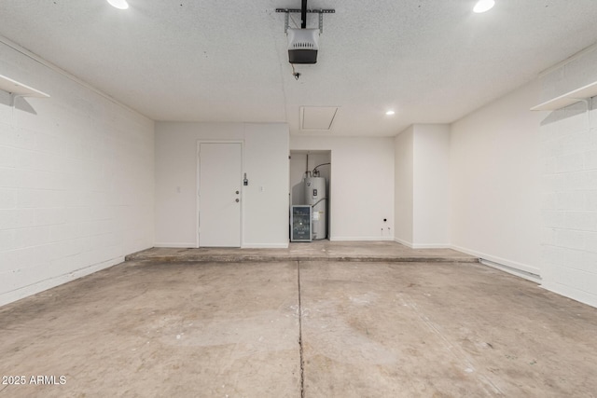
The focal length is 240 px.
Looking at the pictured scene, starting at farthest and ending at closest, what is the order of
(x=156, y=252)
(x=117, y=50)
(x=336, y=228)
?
1. (x=336, y=228)
2. (x=156, y=252)
3. (x=117, y=50)

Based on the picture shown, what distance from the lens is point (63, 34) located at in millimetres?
2176

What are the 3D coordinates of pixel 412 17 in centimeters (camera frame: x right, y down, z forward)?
(93, -148, 194)

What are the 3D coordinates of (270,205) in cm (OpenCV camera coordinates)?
(-55, 13, 463)

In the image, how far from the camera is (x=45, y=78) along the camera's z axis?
104 inches

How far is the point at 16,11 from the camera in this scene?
1.92 meters

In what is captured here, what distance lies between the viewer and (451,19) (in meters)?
1.96

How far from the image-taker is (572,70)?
8.26 ft

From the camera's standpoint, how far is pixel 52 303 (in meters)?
2.35

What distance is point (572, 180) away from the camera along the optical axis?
2535 millimetres

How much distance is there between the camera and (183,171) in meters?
4.66

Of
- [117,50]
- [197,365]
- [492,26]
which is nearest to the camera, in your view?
[197,365]

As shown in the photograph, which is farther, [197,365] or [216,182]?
[216,182]

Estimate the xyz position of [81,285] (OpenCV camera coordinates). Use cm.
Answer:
(-256, 102, 283)

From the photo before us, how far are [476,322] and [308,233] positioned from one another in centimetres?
350

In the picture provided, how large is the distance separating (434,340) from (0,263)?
384 cm

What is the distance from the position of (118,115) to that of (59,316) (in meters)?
2.95

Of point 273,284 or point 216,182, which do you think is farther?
point 216,182

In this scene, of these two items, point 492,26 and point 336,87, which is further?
point 336,87

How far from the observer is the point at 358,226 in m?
5.53

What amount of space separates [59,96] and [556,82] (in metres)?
5.68

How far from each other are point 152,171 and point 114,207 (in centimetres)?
116

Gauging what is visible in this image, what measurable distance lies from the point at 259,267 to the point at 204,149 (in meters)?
2.58
